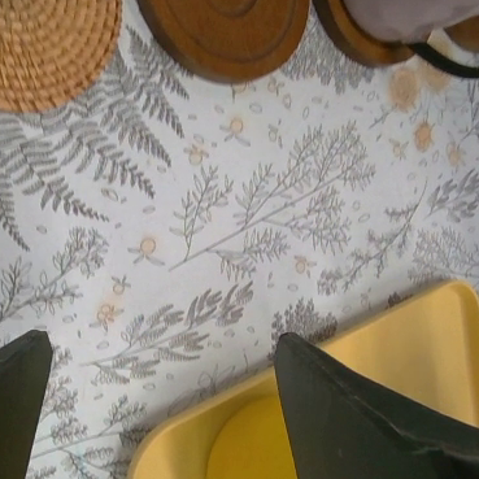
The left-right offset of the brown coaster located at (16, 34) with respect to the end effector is 7 cm left.
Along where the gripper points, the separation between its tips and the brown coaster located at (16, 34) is 15 cm.
